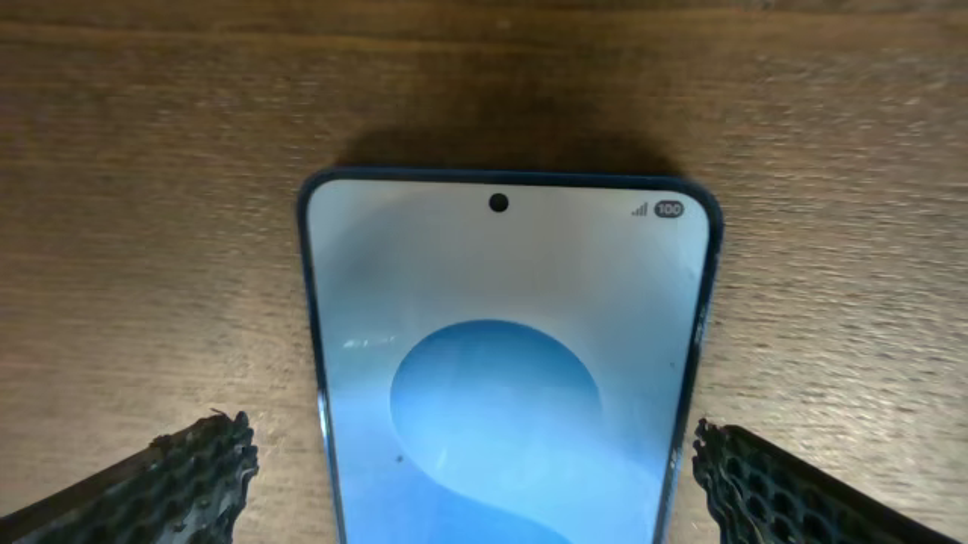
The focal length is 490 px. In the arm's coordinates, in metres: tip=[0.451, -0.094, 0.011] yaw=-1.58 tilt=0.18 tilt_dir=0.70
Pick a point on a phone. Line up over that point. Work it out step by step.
Phone: pixel (508, 286)
Where the gripper would land: (484, 421)
Gap right in the picture ~ 0.005 m
Gap up in the picture ~ 0.031 m
Picture right, in the arm's axes = (cos(yaw), sin(yaw)) = (cos(-1.58), sin(-1.58)) = (-0.009, -1.000)
Picture up, in the arm's axes = (-sin(yaw), cos(yaw)) = (1.000, -0.009)
Move = gap right * picture right + gap up * picture up = 0.005 * (-0.009, -1.000) + 0.031 * (1.000, -0.009) = (0.031, -0.005) m
Target = tip + move = (0.451, -0.094) + (0.031, -0.005) = (0.482, -0.099) m
Distance to move = sqrt(0.031**2 + (-0.005)**2) = 0.031 m
Already lined up (within 0.02 m)? 0.031 >= 0.02, so no
